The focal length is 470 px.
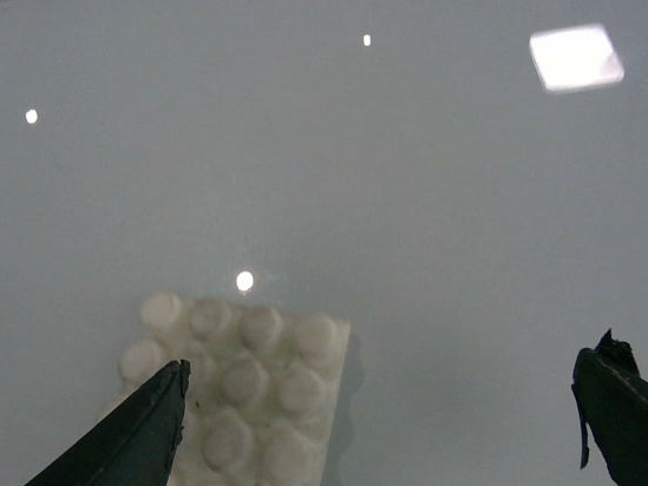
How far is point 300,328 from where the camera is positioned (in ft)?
0.822

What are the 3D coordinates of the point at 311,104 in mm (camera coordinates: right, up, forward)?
(-11, 114, 392)

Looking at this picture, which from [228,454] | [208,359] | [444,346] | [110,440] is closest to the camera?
[110,440]

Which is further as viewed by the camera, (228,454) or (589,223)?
(589,223)

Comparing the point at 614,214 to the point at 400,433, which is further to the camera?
the point at 614,214

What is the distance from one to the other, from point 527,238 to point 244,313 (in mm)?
185

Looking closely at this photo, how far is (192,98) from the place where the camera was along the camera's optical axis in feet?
1.373

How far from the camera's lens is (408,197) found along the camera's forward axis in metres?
0.333

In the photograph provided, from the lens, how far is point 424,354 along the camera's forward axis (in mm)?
277

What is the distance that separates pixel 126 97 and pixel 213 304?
267 millimetres

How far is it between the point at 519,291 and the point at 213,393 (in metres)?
0.190

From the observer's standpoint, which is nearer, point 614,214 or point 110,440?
point 110,440

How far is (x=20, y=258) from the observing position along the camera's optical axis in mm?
361

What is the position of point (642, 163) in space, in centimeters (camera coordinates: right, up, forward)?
(21.5, 5.4, 31.8)

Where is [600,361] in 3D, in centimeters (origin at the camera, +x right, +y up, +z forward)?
(5.4, -2.3, 9.1)

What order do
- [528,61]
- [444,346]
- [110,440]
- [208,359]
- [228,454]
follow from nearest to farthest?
[110,440], [228,454], [208,359], [444,346], [528,61]

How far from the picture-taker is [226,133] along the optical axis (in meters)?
0.391

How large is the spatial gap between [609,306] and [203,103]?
346 millimetres

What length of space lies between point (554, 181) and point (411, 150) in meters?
0.101

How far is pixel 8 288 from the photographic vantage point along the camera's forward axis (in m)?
0.348

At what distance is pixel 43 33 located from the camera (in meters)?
0.505

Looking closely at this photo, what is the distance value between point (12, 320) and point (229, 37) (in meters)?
0.310

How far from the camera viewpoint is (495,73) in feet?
1.239
